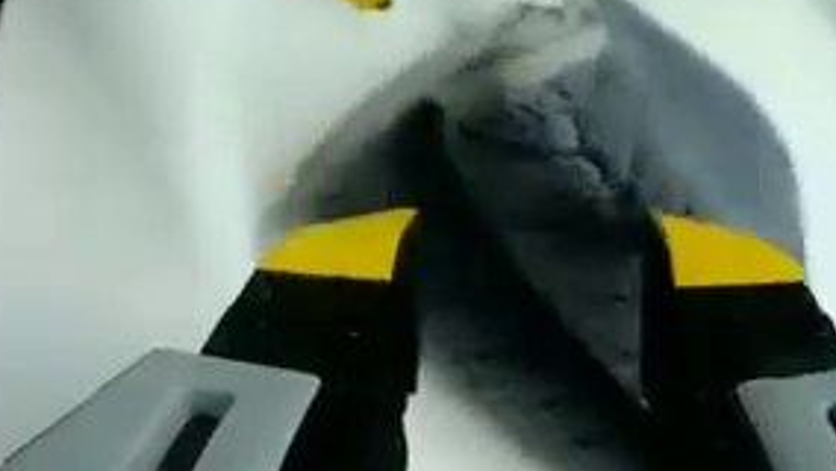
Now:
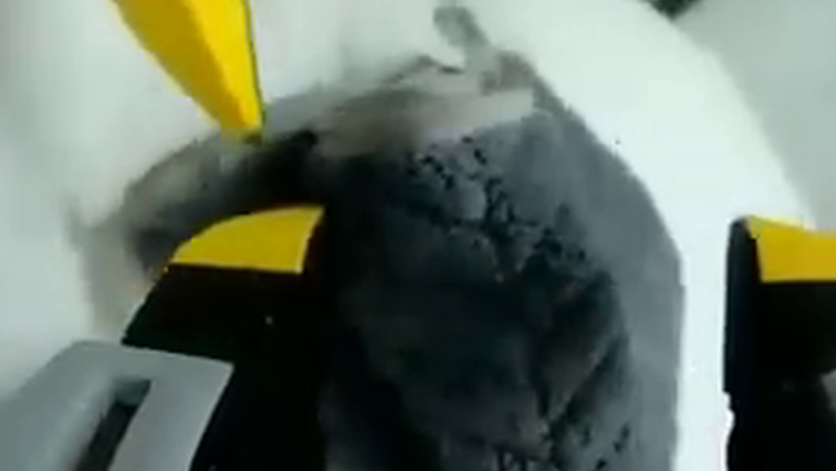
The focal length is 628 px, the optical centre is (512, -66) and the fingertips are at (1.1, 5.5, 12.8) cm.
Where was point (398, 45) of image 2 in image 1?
out of view
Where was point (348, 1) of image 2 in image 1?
out of view
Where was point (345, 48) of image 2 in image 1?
[449, 15]
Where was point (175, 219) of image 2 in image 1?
[338, 182]
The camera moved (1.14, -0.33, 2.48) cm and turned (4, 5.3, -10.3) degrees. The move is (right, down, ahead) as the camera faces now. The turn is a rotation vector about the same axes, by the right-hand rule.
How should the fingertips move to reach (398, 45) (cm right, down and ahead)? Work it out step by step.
Match in image 1: out of view, so can't triangulate
Depth ≈ 31.2 cm
Right of the camera ≈ -5.8 cm
Down from the camera ≈ 5.7 cm
From the fingertips = (right, down, depth) - fingertips = (-5.8, 5.7, 31.2) - (1.1, 5.5, 12.8) = (-6.9, 0.2, 18.4) cm
Between the fingers? no
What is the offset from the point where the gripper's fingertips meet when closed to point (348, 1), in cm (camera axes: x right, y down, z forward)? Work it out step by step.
Match in image 1: out of view, so can't triangulate
Depth ≈ 30.1 cm
Right of the camera ≈ -8.1 cm
Down from the camera ≈ 3.3 cm
From the fingertips = (right, down, depth) - fingertips = (-8.1, 3.3, 30.1) - (1.1, 5.5, 12.8) = (-9.2, -2.2, 17.3) cm
Between the fingers? no
